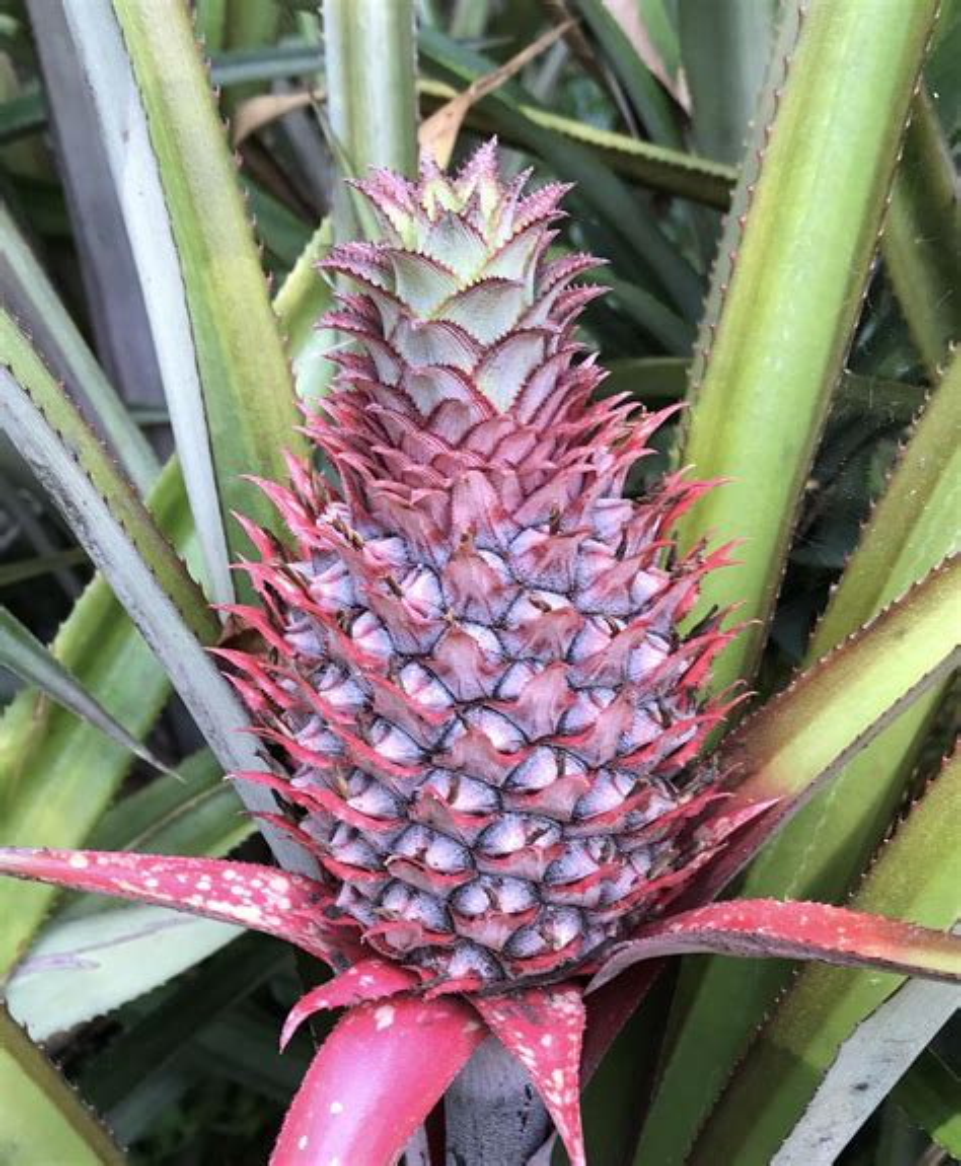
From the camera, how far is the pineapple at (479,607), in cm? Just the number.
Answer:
44.8
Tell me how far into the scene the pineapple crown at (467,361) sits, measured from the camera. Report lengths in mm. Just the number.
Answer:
445
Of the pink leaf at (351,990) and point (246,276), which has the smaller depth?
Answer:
pink leaf at (351,990)
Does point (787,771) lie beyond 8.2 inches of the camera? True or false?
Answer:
True.
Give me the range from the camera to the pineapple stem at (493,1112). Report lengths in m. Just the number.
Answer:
0.510
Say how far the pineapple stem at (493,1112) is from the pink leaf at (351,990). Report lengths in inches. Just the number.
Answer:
3.2
